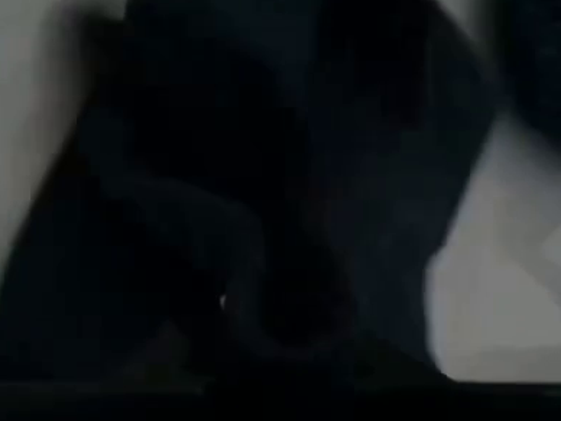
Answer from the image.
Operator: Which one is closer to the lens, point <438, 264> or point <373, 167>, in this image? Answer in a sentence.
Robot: Point <373, 167> is closer to the camera.
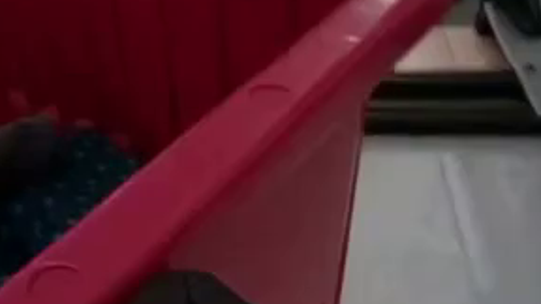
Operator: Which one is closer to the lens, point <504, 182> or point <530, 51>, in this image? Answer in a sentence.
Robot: Point <504, 182> is closer to the camera.
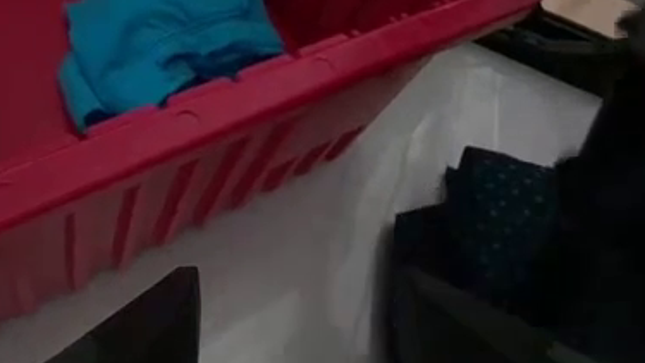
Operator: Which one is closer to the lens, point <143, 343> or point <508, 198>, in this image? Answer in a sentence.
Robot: Point <143, 343> is closer to the camera.
